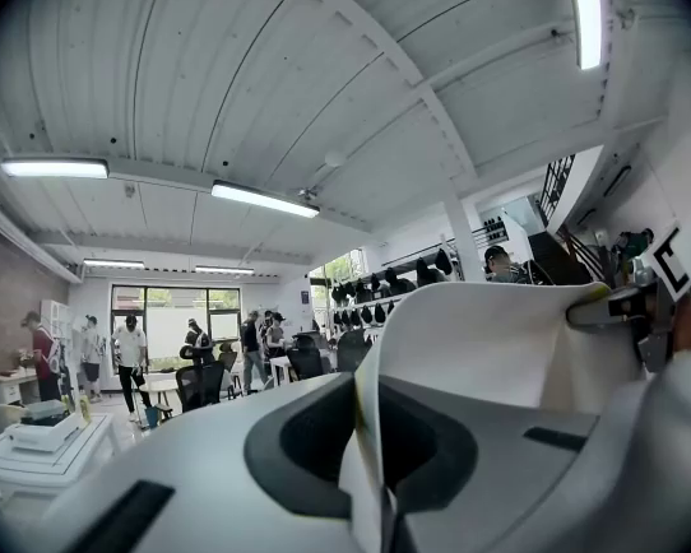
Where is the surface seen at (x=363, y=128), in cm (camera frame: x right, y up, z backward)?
(16.4, 136.9, -151.3)

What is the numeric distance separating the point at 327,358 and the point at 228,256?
8.483 feet

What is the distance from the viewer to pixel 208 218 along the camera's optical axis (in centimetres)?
237.0

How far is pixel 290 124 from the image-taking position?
4.494 feet

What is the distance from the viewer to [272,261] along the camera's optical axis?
392.7cm

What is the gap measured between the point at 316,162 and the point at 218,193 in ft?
3.366

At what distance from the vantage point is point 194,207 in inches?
81.16

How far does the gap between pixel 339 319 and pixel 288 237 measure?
174.3 cm

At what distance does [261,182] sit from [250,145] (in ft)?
1.749

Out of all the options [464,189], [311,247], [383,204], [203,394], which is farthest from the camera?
[311,247]

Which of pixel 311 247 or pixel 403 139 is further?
pixel 311 247

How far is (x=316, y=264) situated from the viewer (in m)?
4.444

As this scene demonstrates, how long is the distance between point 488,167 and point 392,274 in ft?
6.265

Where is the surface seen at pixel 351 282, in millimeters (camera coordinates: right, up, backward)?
(87, -86, -2887)

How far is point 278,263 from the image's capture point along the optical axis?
13.378ft

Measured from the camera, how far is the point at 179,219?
7.213 feet

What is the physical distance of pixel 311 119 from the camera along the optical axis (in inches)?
53.48

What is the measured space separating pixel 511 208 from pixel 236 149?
9.622 metres

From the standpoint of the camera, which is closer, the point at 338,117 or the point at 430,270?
the point at 338,117

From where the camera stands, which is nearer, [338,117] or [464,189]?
[338,117]

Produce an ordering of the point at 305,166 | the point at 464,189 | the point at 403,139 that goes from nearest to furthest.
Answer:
the point at 403,139, the point at 305,166, the point at 464,189

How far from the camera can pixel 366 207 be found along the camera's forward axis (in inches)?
111.94

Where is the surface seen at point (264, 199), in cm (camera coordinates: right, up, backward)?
(-80.5, 76.9, -176.5)
